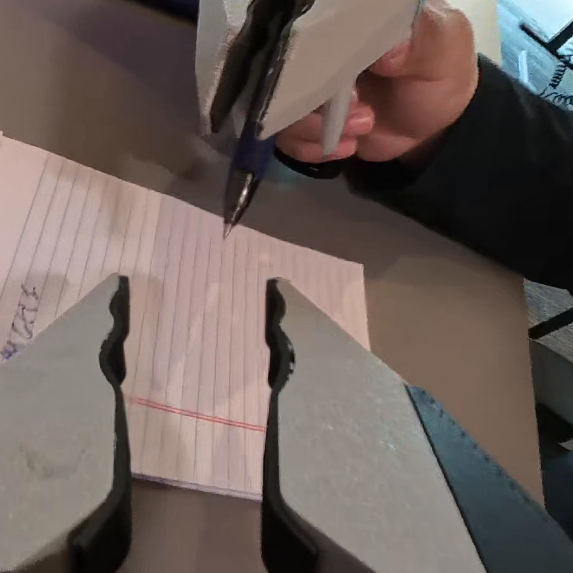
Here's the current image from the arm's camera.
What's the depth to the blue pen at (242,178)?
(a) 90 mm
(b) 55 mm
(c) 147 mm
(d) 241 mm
c
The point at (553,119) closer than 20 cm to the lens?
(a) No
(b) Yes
a
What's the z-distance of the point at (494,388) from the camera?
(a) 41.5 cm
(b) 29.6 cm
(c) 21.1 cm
b
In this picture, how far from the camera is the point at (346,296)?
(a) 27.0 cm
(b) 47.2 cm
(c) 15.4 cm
a
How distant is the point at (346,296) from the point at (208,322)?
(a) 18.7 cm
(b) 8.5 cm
b
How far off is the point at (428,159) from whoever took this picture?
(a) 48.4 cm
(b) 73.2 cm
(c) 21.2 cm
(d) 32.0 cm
d
